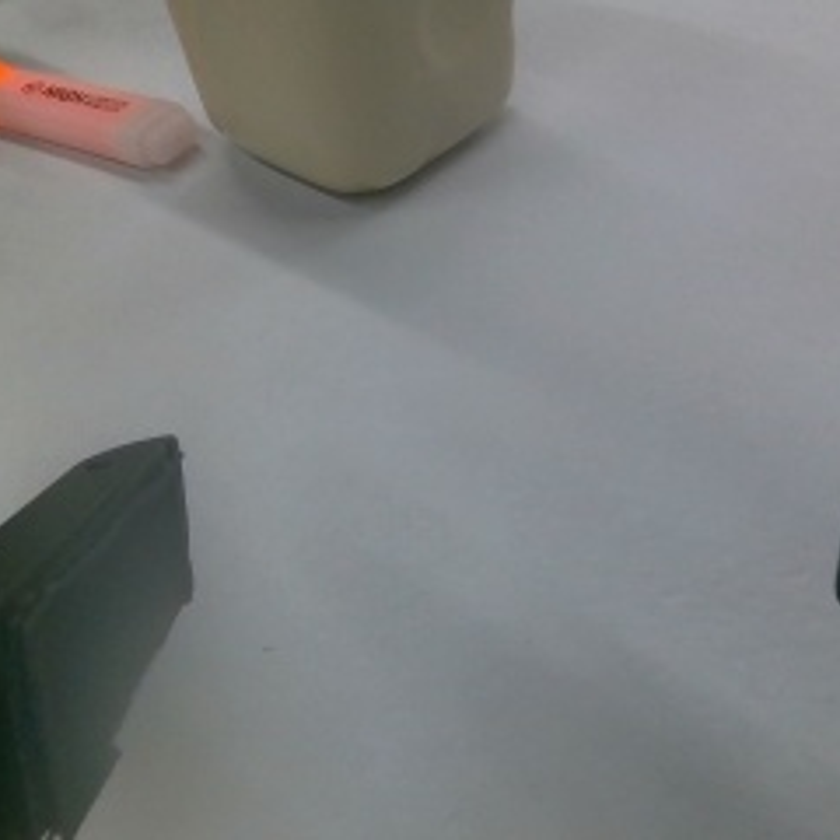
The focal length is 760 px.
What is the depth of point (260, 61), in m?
0.199
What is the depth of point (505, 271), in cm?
20.3
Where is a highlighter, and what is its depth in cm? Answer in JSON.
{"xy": [54, 110], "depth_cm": 24.7}
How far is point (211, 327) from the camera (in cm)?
19.7
